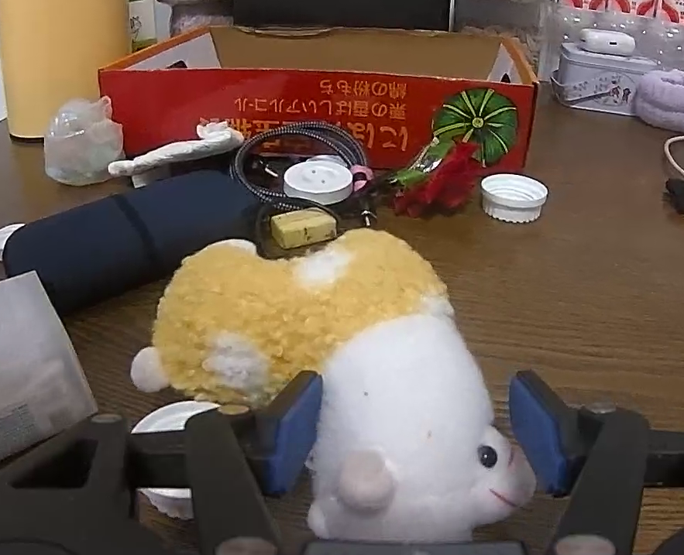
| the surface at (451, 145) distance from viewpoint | 0.335 m |
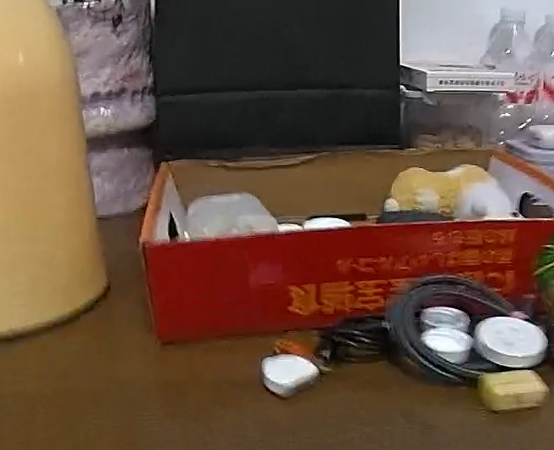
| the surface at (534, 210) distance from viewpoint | 0.522 m |
